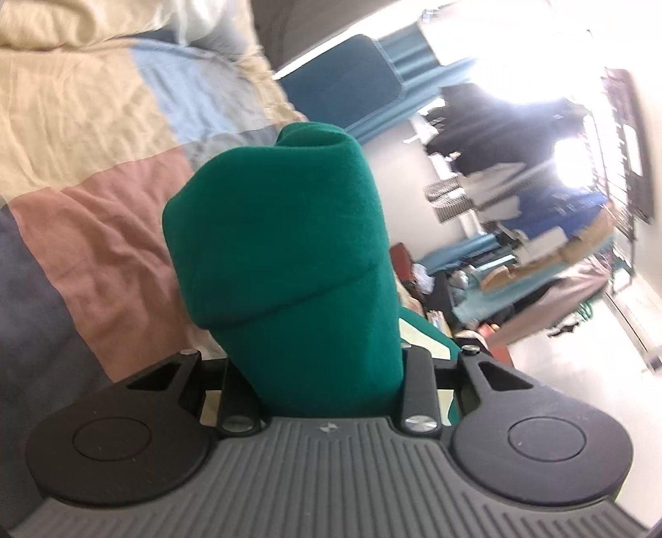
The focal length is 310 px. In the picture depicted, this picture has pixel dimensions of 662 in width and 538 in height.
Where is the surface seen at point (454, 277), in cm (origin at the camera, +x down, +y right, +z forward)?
(12.4, 96.2, 225.7)

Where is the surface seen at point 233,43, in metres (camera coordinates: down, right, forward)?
(-0.468, -0.207, 0.522)

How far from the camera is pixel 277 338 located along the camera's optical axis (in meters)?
0.070

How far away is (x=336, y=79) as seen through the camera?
4.043ft

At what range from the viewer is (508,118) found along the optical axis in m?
1.142

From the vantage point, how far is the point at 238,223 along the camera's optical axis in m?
0.067

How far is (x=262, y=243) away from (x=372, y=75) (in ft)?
4.696

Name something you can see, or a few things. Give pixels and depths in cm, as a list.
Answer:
- patchwork quilt (104, 165): 24.9 cm
- green garment (281, 232): 6.7 cm
- blue padded panel (343, 83): 123.7 cm

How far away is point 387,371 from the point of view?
0.075 meters

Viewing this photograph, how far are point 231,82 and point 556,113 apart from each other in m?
1.399

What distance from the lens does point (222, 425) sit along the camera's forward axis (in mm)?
60

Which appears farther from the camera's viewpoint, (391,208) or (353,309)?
(391,208)

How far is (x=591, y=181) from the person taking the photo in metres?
1.355

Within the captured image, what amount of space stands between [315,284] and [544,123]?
60.80 inches

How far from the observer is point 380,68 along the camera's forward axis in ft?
3.921

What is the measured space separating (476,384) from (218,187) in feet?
0.272

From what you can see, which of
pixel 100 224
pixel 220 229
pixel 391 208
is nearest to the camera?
pixel 220 229

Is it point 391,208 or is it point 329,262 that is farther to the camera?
point 391,208
